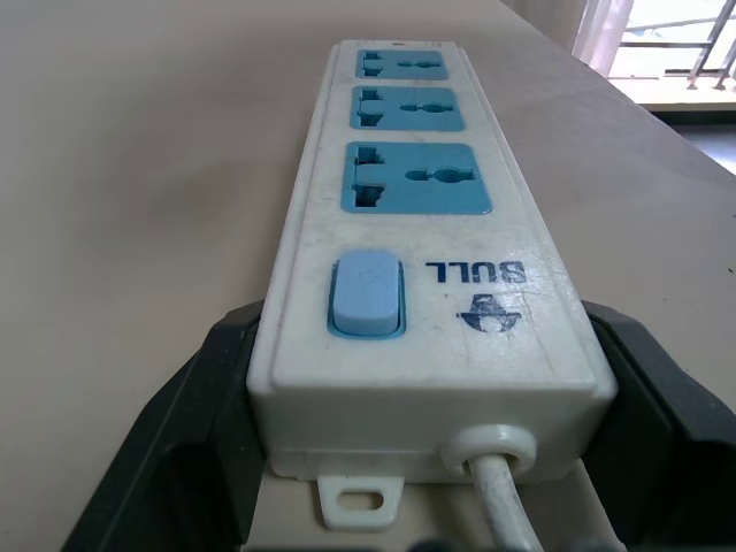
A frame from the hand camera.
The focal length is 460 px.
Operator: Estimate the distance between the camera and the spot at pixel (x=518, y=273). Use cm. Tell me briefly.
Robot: It's about 8.3 cm away.
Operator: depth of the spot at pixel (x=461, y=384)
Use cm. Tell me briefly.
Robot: About 6.7 cm from the camera.
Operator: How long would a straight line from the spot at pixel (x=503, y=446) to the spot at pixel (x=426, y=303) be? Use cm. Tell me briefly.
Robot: About 2.6 cm apart.
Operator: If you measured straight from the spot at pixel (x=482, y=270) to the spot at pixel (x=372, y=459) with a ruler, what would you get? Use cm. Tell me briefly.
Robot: Roughly 3.9 cm.
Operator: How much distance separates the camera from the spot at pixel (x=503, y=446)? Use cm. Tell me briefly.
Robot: The camera is 7.1 cm from the spot at pixel (x=503, y=446).
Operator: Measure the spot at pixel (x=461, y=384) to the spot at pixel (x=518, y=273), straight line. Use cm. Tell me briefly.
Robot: Straight line: 2.7 cm.
